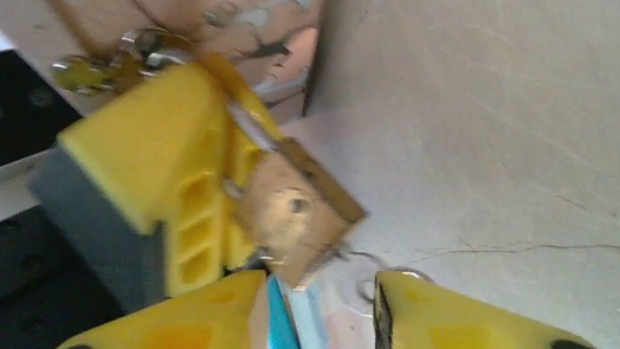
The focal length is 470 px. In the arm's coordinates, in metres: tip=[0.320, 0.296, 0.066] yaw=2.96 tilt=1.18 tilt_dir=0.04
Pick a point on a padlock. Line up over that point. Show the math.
Padlock: pixel (294, 215)
Spot straight below the gripper: (526, 212)
Gap right in the picture ~ -0.019 m
Gap up in the picture ~ 0.003 m
Picture right, in the arm's axes = (cos(yaw), sin(yaw)) = (cos(2.96), sin(2.96)) = (-0.984, 0.181)
Picture up, in the arm's axes = (-sin(yaw), cos(yaw)) = (-0.181, -0.984)
Move = gap right * picture right + gap up * picture up = -0.019 * (-0.984, 0.181) + 0.003 * (-0.181, -0.984) = (0.018, -0.006) m
Goal = tip + move = (0.320, 0.296) + (0.018, -0.006) = (0.338, 0.290) m
Distance to move = sqrt(0.018**2 + (-0.006)**2) = 0.019 m
Already lined up (within 0.02 m)? 0.019 < 0.02, so yes
